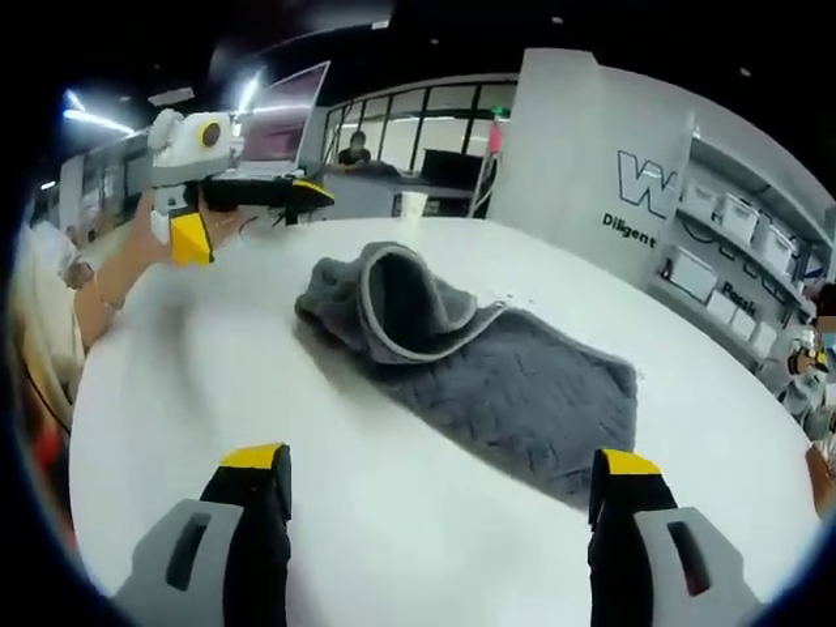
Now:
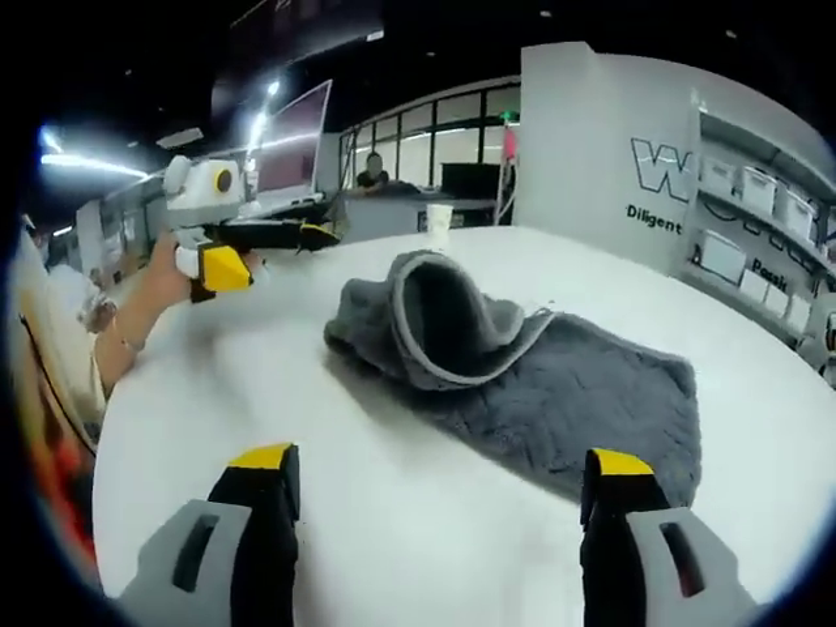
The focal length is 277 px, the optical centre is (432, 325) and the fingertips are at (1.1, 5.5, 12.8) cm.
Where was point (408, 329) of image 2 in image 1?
[371, 309]
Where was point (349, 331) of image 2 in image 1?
[318, 305]
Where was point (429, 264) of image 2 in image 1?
[393, 255]
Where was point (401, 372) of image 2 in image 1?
[363, 347]
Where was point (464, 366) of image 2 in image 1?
[417, 344]
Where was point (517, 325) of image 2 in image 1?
[470, 314]
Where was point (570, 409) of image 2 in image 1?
[511, 391]
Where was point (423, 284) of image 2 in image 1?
[387, 271]
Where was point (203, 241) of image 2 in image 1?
[179, 204]
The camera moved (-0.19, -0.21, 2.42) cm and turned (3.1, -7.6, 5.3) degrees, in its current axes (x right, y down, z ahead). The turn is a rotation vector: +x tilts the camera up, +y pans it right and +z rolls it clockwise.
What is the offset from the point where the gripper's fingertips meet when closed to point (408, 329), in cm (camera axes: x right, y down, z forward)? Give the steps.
Same point in image 1: (371, 309)
Lens distortion: small
Corrected for the turn = (371, 309) rotated by (-3.1, 7.6, -5.3) degrees = (408, 328)
Shift in y = 328 - 329 = -1 px, too small to triangulate
Estimated depth: about 13.7 cm
Right of the camera = (x - centre x) * depth / focal length = (408 - 432) * 13.7 / 277 = -1.2 cm
Down from the camera = (y - centre y) * depth / focal length = (329 - 325) * 13.7 / 277 = 0.2 cm
Offset = (right, down, depth) - fingertips = (-1.2, 0.2, 13.7) - (1.1, 5.5, 12.8) = (-2.3, -5.3, 0.9) cm
Would closing now pinch that exact spot? no
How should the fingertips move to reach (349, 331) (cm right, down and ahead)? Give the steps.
Same point in image 1: (318, 305)
Lens distortion: too large to triangulate
Estimated depth: about 21.0 cm
Right of the camera: about -6.5 cm
Down from the camera: about 0.5 cm
Offset = (right, down, depth) - fingertips = (-6.5, 0.5, 21.0) - (1.1, 5.5, 12.8) = (-7.6, -5.0, 8.2) cm
Would closing now pinch that exact spot? no
